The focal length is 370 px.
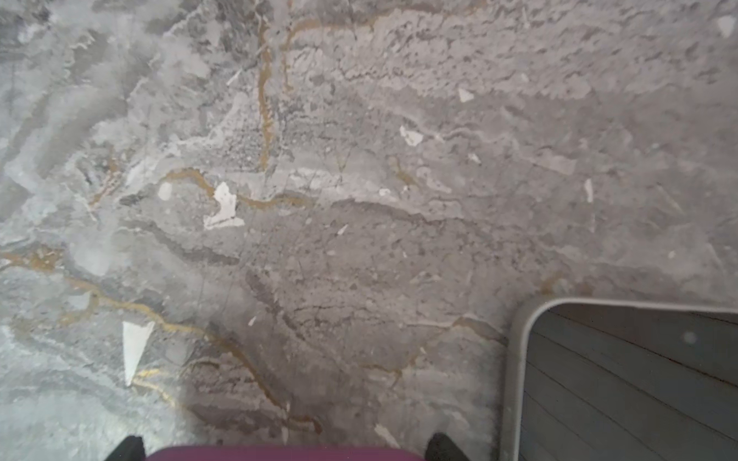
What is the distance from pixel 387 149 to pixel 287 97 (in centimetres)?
3.4

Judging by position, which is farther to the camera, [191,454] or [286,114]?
[286,114]

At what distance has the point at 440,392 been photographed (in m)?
0.12

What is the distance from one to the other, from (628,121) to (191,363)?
14.7 centimetres

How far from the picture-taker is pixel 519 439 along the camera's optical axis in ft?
0.37

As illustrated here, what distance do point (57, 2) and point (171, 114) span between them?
4.9cm

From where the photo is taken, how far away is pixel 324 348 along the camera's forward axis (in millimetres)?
110

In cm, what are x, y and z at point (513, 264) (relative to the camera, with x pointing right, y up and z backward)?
(4.1, -1.0, -12.3)

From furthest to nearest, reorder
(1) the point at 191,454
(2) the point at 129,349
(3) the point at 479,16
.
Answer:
(3) the point at 479,16
(2) the point at 129,349
(1) the point at 191,454

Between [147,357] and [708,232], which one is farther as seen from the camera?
[708,232]

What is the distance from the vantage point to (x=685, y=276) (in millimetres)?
132

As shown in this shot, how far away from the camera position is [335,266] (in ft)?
0.37

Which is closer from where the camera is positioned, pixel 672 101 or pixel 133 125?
pixel 133 125

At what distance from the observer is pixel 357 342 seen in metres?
0.11

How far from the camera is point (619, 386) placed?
11.8cm

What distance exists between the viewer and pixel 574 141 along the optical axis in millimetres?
127

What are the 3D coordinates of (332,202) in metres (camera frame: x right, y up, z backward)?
(-0.012, 0.008, -0.112)

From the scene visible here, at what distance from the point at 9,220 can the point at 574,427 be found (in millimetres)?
176

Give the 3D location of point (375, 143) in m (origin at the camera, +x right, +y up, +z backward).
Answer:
(0.001, 0.024, -0.116)

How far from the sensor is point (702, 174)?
0.13 meters

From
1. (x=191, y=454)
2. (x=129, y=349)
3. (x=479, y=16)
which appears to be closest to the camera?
(x=191, y=454)

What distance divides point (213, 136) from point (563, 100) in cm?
10.5

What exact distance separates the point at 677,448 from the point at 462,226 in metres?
0.08
